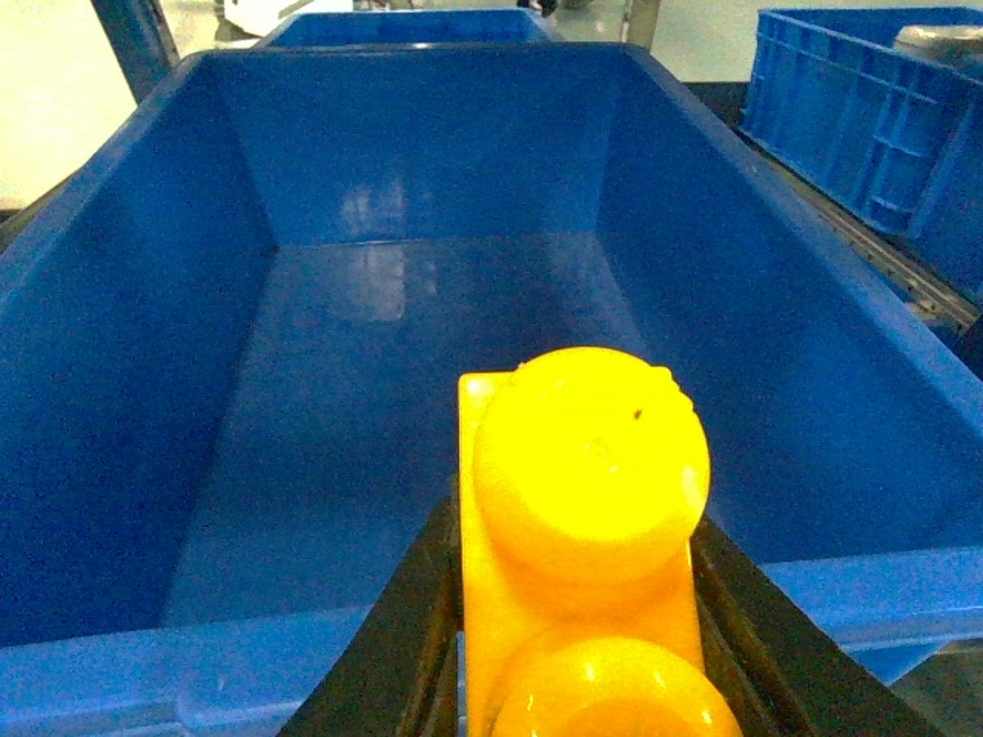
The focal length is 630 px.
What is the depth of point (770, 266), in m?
0.295
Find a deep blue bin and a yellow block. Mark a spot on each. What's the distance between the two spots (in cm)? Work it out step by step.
Deep blue bin: at (496, 23), depth ≈ 85.7 cm
Yellow block: at (585, 459), depth ≈ 6.7 cm
Offset in the image plane ≈ 50.3 cm
Depth offset = 85.7 - 6.7 = 79.0 cm
Distance = √(offset in the image plane² + depth offset²) = √(50.3² + 79.0²) = 93.7 cm
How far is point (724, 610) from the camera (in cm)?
7.7
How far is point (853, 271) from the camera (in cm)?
25.1
